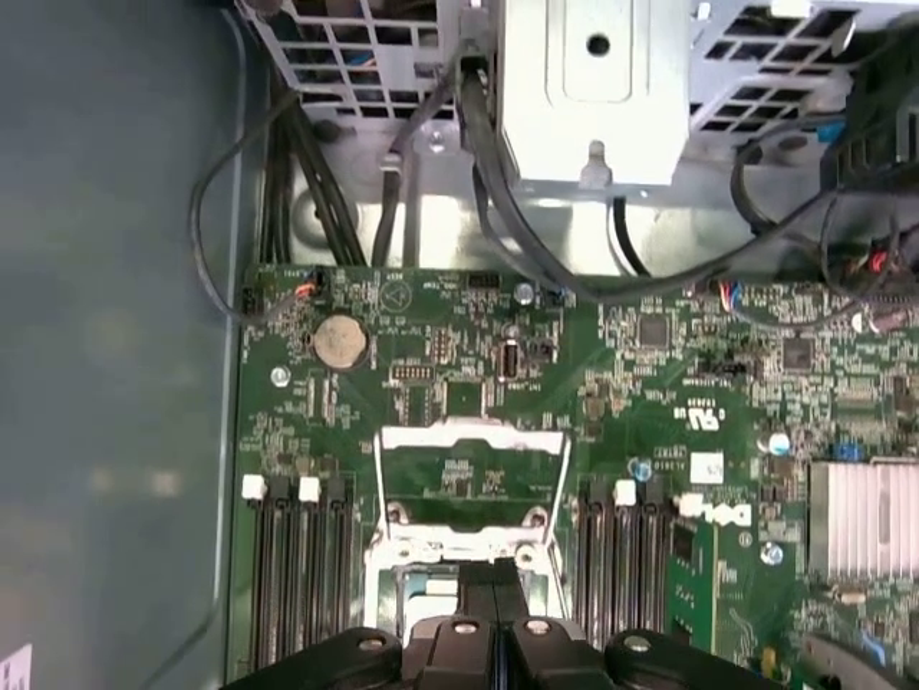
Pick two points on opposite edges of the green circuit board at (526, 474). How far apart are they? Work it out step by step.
Real span ≈ 22.5 cm
Opposite edges: (236, 472), (807, 476)
Span in the image = √((807 − 236)² + (476 − 472)²) = 571 px
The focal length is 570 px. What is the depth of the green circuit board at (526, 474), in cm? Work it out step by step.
Distance = focal length × real span / span in the image = 570 × 22.5 / 571 = 22.5 cm
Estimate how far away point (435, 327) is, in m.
0.225
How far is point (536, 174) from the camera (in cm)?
14.5
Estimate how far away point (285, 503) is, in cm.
20.7
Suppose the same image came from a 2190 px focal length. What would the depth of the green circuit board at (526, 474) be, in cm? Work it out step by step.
Distance = focal length × real span / span in the image = 2190 × 22.5 / 571 = 86.3 cm
